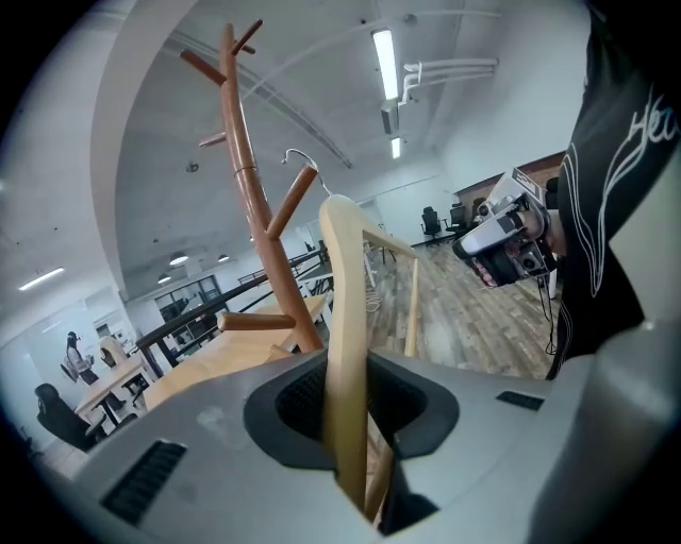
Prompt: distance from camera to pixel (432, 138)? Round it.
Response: roughly 3.4 meters

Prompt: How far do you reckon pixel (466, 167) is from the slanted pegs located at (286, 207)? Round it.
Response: roughly 4.6 meters

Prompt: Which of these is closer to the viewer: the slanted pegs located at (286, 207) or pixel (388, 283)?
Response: the slanted pegs located at (286, 207)

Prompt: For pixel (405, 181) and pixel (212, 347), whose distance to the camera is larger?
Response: pixel (405, 181)

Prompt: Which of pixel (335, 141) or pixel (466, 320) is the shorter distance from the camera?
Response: pixel (466, 320)

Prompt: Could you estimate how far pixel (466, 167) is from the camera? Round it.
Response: roughly 2.8 meters

